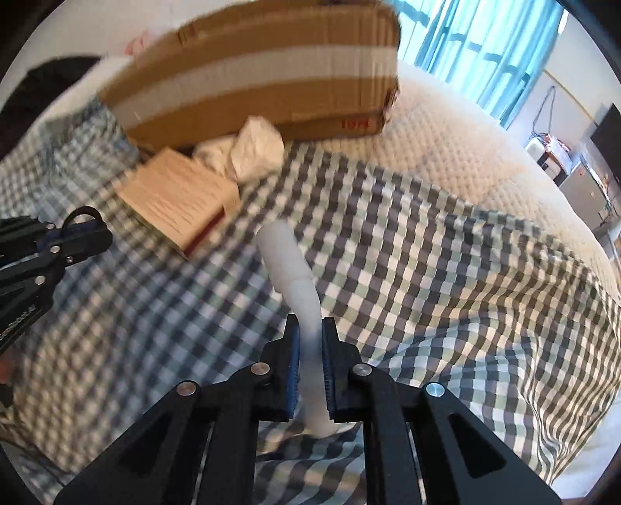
Is the checkered blanket located at column 427, row 253 less than 230 mm from the camera?
Yes.

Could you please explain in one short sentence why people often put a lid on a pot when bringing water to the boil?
A lid keeps heat in, so the water boils sooner.

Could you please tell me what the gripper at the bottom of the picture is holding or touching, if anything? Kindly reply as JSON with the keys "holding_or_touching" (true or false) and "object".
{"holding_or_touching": true, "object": "long, soft-looking white tube-shaped item"}

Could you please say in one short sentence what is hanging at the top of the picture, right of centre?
It is a light blue curtain.

Where along the depth axis is the point at column 392, row 277, counting from the camera? In millimeters, please. A rough figure will do. Just the number.
180

In three-dimensional space, how far apart are the long white squishy tube located at column 289, row 268 and the point at column 167, row 79? In millimeters, please. A rough figure will do. Just the number.
203

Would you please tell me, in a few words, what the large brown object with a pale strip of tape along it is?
A cardboard box

